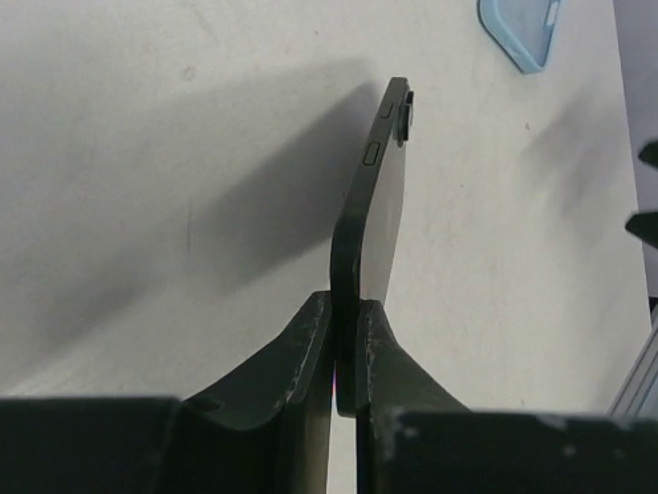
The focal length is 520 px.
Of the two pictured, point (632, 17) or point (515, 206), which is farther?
point (632, 17)

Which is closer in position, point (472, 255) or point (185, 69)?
point (185, 69)

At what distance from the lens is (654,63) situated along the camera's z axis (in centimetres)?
48.8

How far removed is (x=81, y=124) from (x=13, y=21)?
0.033 metres

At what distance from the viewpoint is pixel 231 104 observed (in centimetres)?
21.0

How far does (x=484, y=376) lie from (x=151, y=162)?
26.0 cm

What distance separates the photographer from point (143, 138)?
0.621 feet

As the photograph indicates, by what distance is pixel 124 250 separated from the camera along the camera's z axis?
188 millimetres

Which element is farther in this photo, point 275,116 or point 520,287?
point 520,287

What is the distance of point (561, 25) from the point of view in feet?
1.258

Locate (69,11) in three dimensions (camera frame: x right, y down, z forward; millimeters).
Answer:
(-82, -75, 171)

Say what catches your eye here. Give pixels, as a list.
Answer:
- phone (380, 209)

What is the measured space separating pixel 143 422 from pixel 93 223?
162 millimetres

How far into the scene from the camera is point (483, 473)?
0.100 ft

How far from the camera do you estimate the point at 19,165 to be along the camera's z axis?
165mm

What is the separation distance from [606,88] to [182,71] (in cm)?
40.1

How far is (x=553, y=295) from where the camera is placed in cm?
40.7

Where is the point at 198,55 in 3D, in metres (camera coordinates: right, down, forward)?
(-0.049, -0.072, 0.200)
